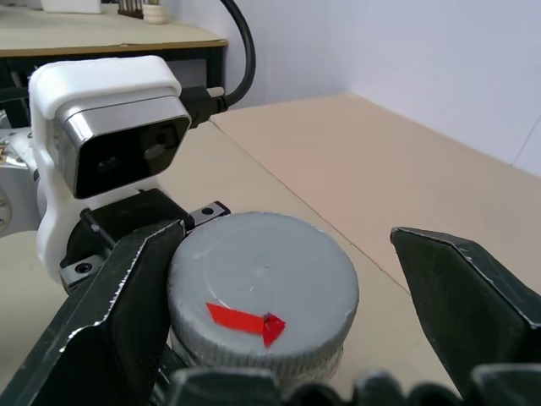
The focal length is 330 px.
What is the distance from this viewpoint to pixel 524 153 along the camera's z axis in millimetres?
607

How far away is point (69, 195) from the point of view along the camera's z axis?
5.41 inches

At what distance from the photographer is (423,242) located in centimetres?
8.4

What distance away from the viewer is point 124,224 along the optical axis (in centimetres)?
14.0

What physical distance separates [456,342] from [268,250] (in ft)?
0.16

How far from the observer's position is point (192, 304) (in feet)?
0.26

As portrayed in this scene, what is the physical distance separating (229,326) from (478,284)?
0.171 feet

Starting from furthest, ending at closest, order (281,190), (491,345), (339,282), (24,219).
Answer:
1. (281,190)
2. (24,219)
3. (339,282)
4. (491,345)

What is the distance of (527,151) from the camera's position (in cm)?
60.3

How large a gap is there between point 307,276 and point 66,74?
0.321 feet

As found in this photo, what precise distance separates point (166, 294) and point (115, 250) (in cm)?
1.6

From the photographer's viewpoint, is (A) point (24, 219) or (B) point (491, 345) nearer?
(B) point (491, 345)

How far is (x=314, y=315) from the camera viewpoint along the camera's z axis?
77mm

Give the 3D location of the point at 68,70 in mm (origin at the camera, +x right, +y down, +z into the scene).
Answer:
(-64, -43, 106)

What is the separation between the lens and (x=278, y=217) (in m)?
0.10

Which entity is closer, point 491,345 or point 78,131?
point 491,345

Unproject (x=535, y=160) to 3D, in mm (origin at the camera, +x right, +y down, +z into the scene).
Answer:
(497, -77, 598)

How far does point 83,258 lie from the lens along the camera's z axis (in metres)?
0.14

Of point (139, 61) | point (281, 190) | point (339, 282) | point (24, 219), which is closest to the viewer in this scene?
point (339, 282)

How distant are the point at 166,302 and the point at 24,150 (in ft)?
0.41

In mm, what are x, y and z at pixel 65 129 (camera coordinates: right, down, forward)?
(-63, -23, 104)

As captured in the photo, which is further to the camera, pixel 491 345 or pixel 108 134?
pixel 108 134
